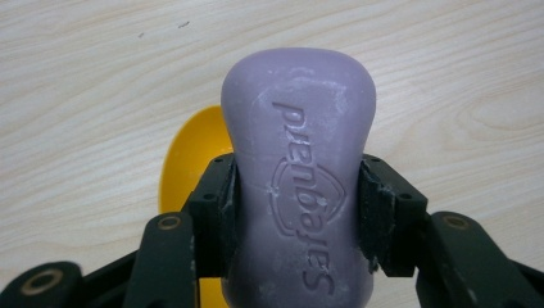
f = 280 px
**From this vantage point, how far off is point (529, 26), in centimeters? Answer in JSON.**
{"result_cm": 22}

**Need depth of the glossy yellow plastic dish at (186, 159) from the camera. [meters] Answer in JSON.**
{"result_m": 0.15}

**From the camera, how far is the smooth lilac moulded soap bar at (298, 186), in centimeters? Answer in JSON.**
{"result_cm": 8}

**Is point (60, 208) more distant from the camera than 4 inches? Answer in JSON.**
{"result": true}

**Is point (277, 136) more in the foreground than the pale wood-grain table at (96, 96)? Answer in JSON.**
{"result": true}

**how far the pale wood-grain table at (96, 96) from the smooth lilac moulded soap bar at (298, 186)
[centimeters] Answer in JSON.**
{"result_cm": 18}

